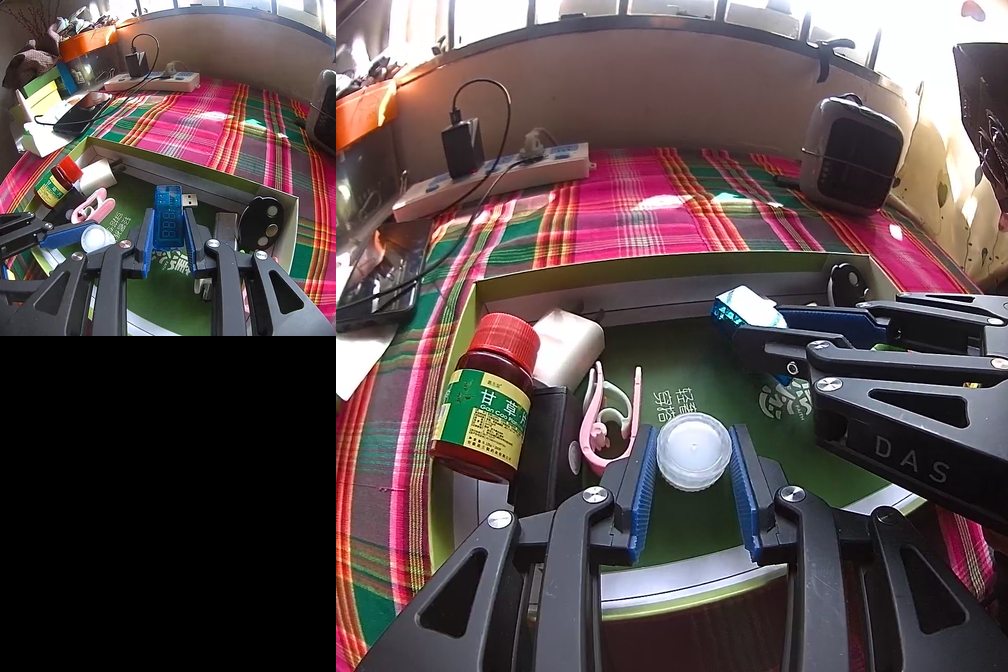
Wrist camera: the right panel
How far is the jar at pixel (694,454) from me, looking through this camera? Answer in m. 0.106m
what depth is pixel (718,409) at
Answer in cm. 14.0cm
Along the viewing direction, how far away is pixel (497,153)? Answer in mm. 387mm
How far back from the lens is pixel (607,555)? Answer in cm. 6.1cm
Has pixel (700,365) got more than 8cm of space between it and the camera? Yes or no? Yes
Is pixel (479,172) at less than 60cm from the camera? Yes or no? Yes
